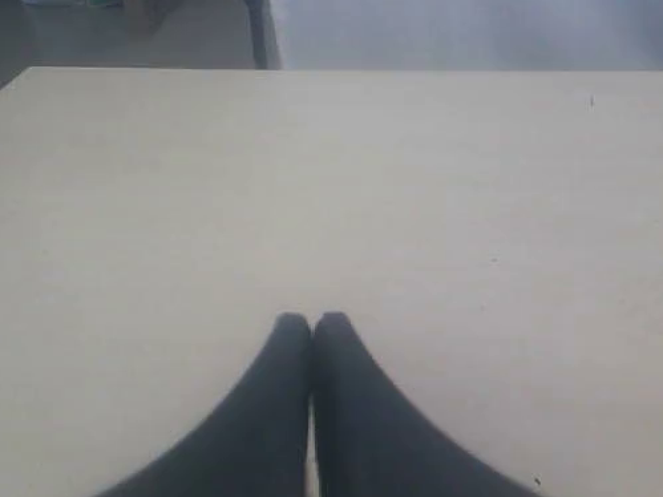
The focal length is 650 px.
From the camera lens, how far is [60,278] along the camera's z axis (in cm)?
40.5

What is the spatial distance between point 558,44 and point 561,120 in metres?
0.494

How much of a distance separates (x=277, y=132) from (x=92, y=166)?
15.3 cm

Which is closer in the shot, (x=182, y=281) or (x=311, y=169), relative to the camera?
(x=182, y=281)

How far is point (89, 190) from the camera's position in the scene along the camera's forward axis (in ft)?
1.590

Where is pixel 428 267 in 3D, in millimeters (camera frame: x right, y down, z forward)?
(61, 12, 412)

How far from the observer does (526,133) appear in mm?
550

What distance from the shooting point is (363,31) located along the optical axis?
3.219 ft

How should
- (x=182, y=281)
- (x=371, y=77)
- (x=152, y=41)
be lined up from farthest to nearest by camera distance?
(x=152, y=41) > (x=371, y=77) > (x=182, y=281)

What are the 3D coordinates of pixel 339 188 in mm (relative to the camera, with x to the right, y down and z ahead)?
(6, -45, 486)

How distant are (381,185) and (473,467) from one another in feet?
1.389

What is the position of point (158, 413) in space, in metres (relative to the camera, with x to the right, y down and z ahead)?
(-0.084, 0.080, 0.326)

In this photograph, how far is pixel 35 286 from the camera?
15.73 inches

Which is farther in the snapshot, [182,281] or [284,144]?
[284,144]

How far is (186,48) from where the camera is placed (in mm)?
2527

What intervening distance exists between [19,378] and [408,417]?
0.315 metres

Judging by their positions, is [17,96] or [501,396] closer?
[501,396]

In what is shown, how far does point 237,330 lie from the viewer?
0.371m

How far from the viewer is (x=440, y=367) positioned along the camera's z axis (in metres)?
0.349

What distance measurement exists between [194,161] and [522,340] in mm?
290

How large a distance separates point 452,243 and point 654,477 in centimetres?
17.8

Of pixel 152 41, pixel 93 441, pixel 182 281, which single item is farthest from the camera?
pixel 152 41

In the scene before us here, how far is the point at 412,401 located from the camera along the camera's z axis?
1.088 feet
